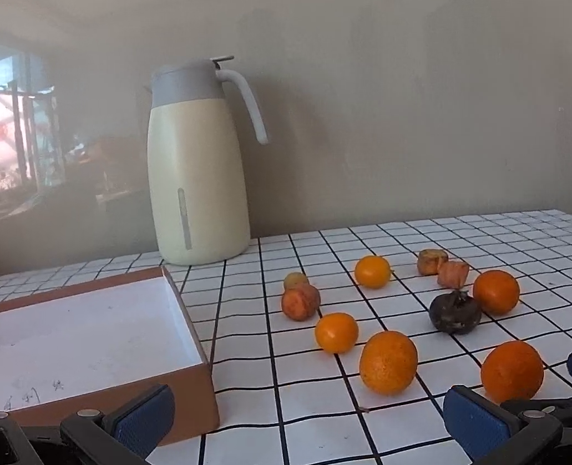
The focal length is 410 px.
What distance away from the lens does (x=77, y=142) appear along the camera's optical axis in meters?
0.623

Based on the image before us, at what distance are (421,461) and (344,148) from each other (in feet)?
1.785

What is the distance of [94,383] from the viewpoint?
10.83 inches

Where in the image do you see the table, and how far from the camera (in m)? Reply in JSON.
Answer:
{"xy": [560, 261], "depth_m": 0.427}

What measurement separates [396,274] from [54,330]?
362 mm

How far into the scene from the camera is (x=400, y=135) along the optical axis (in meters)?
0.662

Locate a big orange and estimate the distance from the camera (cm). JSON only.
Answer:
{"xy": [388, 362], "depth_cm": 22.8}

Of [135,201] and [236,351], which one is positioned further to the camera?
[135,201]

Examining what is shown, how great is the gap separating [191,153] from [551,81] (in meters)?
0.679

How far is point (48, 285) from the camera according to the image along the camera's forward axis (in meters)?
0.524

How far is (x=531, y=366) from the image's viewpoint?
19.9 cm

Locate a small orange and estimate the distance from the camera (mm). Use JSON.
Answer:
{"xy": [337, 333], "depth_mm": 287}

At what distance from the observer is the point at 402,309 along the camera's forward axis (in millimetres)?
354

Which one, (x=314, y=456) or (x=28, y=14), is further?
(x=28, y=14)

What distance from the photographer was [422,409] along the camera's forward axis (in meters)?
0.219

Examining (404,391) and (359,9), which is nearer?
(404,391)

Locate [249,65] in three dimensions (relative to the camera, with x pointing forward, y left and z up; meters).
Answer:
(0.621, 0.059, 0.266)

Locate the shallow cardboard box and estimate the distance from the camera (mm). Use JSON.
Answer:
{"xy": [194, 394], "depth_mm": 211}

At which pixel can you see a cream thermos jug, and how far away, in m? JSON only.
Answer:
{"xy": [197, 166], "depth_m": 0.514}

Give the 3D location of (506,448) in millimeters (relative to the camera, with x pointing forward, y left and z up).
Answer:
(69, -46, -44)

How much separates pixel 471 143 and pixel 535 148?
148mm

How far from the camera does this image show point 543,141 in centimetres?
68.1
